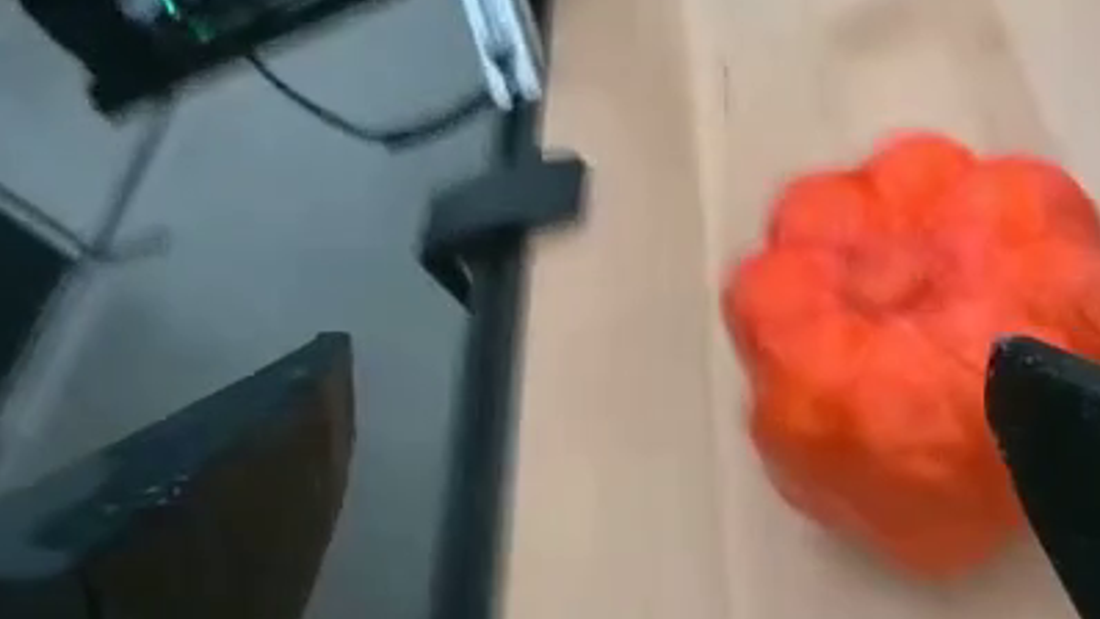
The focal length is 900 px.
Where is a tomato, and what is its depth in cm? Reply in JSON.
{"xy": [927, 349], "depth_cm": 14.8}
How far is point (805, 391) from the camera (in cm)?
15.5
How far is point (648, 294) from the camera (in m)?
0.25
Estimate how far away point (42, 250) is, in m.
2.07
